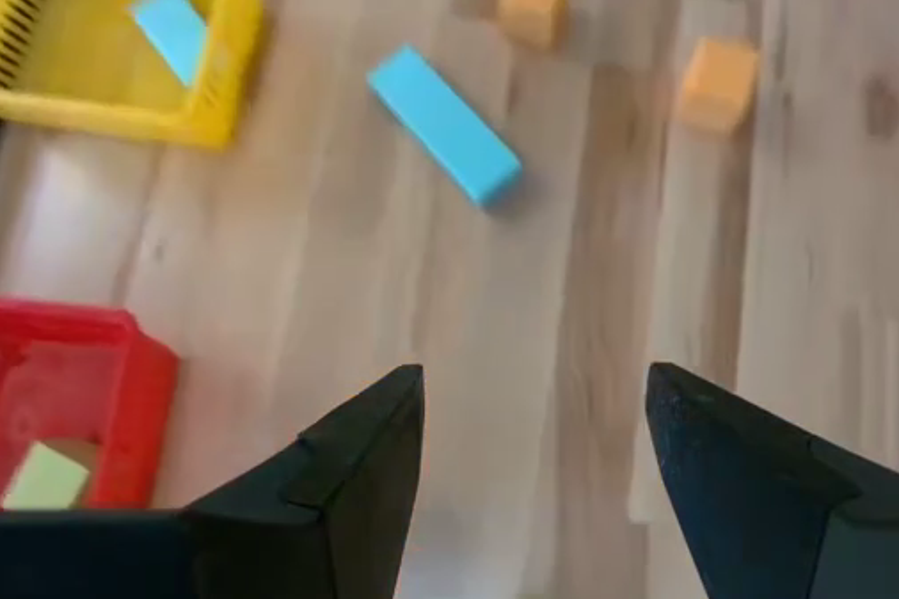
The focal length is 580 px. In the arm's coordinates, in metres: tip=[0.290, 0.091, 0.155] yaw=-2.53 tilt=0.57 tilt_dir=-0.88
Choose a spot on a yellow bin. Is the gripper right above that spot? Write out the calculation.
Yellow bin: at (38, 54)
Going straight down, the gripper lands at: (534, 409)
Error right in the picture ≈ -0.274 m
Error up in the picture ≈ 0.198 m
Picture right, in the arm's axes = (cos(yaw), sin(yaw)) = (cos(-2.53), sin(-2.53)) = (-0.819, -0.574)
Picture up, in the arm's axes = (-sin(yaw), cos(yaw)) = (0.574, -0.819)
Move = error right × picture right + error up × picture up = -0.274 × (-0.819, -0.574) + 0.198 × (0.574, -0.819) = (0.338, -0.005) m
Goal = tip + move = (0.290, 0.091) + (0.338, -0.005) = (0.628, 0.086) m
Length of the move = √(0.338² + (-0.005)²) = 0.338 m
Lined up (within 0.02 m)? 0.338 ≥ 0.02, so no
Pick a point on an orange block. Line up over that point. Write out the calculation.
Orange block: at (718, 89)
Going straight down, the gripper lands at: (534, 409)
Error right in the picture ≈ 0.090 m
Error up in the picture ≈ 0.148 m
Picture right, in the arm's axes = (cos(yaw), sin(yaw)) = (cos(-2.53), sin(-2.53)) = (-0.819, -0.574)
Picture up, in the arm's axes = (-sin(yaw), cos(yaw)) = (0.574, -0.819)
Move = error right × picture right + error up × picture up = 0.090 × (-0.819, -0.574) + 0.148 × (0.574, -0.819) = (0.011, -0.173) m
Goal = tip + move = (0.290, 0.091) + (0.011, -0.173) = (0.301, -0.082) m
Length of the move = √(0.011² + (-0.173)²) = 0.173 m
Lined up to begin with (within 0.02 m)? 0.173 ≥ 0.02, so no
